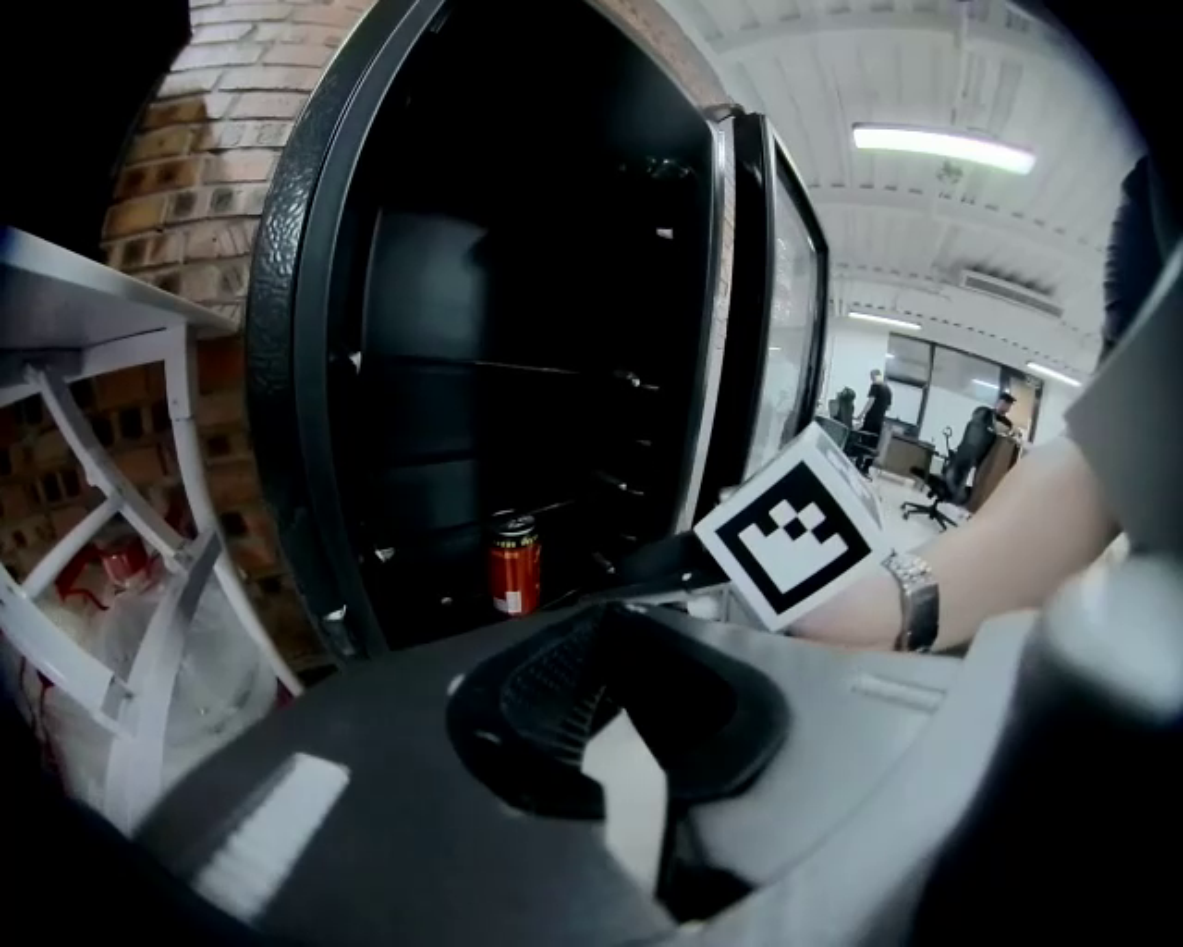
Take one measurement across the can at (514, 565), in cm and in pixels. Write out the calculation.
Physical size ≈ 5.8 cm
Edges: (488, 565), (540, 565)
Apparent size = 540 - 488 = 52 px
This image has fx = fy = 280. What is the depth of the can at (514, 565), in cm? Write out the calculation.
Distance from the camera = focal length * physical size / apparent size = 280 * 5.8 / 52 = 31.2 cm
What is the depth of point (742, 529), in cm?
11.7
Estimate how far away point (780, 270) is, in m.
0.32
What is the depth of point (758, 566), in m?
0.11
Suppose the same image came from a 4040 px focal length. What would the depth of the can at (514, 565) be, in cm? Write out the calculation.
Distance from the camera = focal length * physical size / apparent size = 4040 * 5.8 / 52 = 450.6 cm
